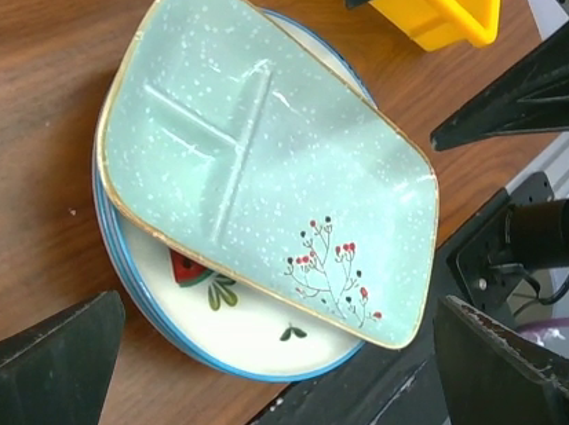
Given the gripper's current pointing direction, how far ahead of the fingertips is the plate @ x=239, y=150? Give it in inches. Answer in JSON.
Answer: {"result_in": 5.0}
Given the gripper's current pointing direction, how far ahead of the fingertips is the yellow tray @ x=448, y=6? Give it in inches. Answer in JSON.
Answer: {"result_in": 12.4}
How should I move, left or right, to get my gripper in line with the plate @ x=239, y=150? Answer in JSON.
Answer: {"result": "left"}
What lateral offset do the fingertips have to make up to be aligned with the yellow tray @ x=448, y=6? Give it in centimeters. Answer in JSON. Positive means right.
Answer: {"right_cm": 12.1}
